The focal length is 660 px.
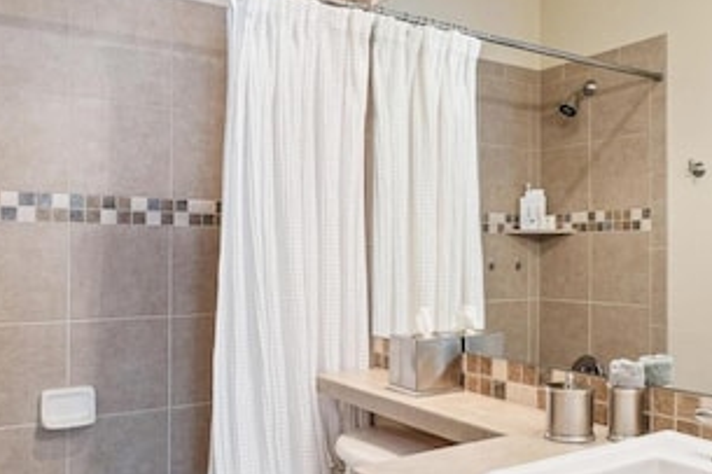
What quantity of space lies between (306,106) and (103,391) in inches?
50.7

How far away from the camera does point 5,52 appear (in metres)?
2.32

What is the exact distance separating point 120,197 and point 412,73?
117 cm

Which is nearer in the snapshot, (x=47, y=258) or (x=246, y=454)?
(x=246, y=454)

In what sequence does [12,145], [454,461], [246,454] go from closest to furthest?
1. [454,461]
2. [246,454]
3. [12,145]

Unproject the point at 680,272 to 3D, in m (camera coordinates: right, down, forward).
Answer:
(0.66, 0.07, 1.27)

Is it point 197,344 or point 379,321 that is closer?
point 379,321

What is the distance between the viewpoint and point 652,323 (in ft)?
4.31

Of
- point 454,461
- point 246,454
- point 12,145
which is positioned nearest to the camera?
point 454,461

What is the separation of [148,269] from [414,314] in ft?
3.57

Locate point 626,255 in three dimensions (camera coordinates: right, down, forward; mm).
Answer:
(587, 41, 1374)

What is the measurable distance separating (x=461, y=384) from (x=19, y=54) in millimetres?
1825

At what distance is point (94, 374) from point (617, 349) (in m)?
1.83

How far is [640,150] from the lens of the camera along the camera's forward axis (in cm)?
134

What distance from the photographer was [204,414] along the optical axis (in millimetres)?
2637

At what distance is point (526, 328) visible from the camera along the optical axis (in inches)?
64.3

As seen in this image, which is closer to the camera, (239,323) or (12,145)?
(239,323)

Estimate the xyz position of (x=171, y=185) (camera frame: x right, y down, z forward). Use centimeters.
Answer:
(-69, -19, 258)

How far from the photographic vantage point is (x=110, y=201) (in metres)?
2.47

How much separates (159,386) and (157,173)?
31.3 inches

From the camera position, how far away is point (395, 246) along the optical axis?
6.64ft

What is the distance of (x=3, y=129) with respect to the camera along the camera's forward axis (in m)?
2.32

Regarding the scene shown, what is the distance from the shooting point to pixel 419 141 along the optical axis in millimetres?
2011
